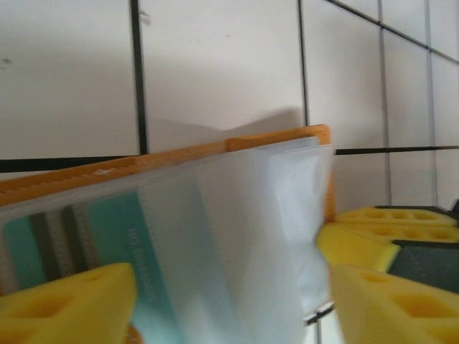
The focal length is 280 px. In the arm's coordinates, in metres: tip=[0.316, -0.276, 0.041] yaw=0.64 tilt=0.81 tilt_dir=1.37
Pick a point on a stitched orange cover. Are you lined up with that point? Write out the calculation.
Stitched orange cover: pixel (16, 190)
Spot straight below the gripper: (198, 263)
Gap right in the picture ≈ -0.058 m
Gap up in the picture ≈ 0.029 m
Picture right, in the arm's axes = (cos(yaw), sin(yaw)) = (cos(0.64), sin(0.64)) = (0.802, 0.597)
Picture up, in the arm's axes = (-sin(yaw), cos(yaw)) = (-0.597, 0.802)
Move = gap right · picture right + gap up · picture up = -0.058 · (0.802, 0.597) + 0.029 · (-0.597, 0.802) = (-0.064, -0.011) m
Target = tip + move = (0.316, -0.276) + (-0.064, -0.011) = (0.252, -0.287) m
Length of the move = √((-0.064)² + (-0.011)²) = 0.065 m
Lined up (within 0.02 m)? 0.065 ≥ 0.02, so no
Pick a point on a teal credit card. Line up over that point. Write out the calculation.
Teal credit card: pixel (69, 240)
Spot straight below the gripper: (198, 263)
Gap right in the picture ≈ -0.045 m
Gap up in the picture ≈ 0.013 m
Picture right, in the arm's axes = (cos(yaw), sin(yaw)) = (cos(0.64), sin(0.64)) = (0.802, 0.597)
Picture up, in the arm's axes = (-sin(yaw), cos(yaw)) = (-0.597, 0.802)
Move = gap right · picture right + gap up · picture up = -0.045 · (0.802, 0.597) + 0.013 · (-0.597, 0.802) = (-0.044, -0.016) m
Target = tip + move = (0.316, -0.276) + (-0.044, -0.016) = (0.272, -0.292) m
Length of the move = √((-0.044)² + (-0.016)²) = 0.047 m
Already lined up (within 0.02 m)? 0.047 ≥ 0.02, so no
